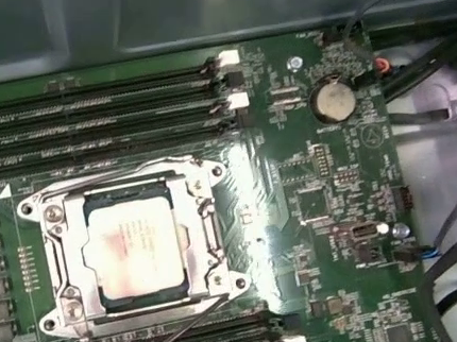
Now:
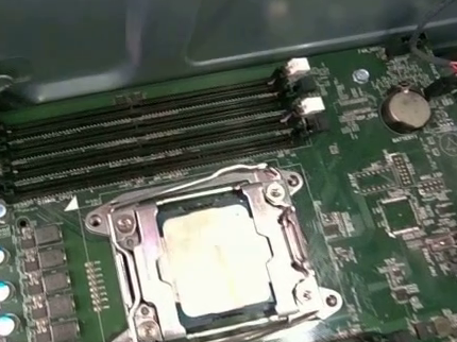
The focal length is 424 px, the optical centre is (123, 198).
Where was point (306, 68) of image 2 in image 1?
[236, 61]
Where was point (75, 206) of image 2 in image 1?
[8, 194]
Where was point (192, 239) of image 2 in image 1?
[116, 229]
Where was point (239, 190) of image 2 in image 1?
[164, 182]
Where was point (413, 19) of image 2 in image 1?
[354, 5]
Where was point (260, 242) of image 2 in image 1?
[180, 232]
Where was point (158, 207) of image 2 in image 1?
[86, 197]
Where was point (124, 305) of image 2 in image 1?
[53, 287]
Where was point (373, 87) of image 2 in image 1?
[306, 75]
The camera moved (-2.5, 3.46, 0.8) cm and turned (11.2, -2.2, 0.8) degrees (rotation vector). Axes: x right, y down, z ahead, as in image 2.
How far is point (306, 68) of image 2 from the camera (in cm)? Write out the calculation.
In image 1: (236, 61)
Lens distortion: small
With the camera's turn undone = (236, 61) rotated by (-11.2, 2.2, -0.8) degrees = (247, 146)
Shift in y = 146 - 68 = 78 px
Pixels from centre = 146 - 198 = -52 px
Depth = (focal length × move down - pixels from centre × move ahead) / shift = (424 × 3.46 - (-52) × 0.8) / 78 = (1467.04 - (-41.6)) / 78 = 1508.64 / 78 = 19.3 cm
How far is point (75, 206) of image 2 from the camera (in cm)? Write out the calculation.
In image 1: (8, 194)
Lens distortion: small
With the camera's turn undone = (8, 194) rotated by (-11.2, 2.2, -0.8) degrees = (24, 279)
Shift in y = 279 - 206 = 73 px
Pixels from centre = 279 - 198 = 81 px
Depth = (focal length × move down - pixels from centre × move ahead) / shift = (424 × 3.46 - 81 × 0.8) / 73 = (1467.04 - 64.8) / 73 = 1402.24 / 73 = 19.2 cm
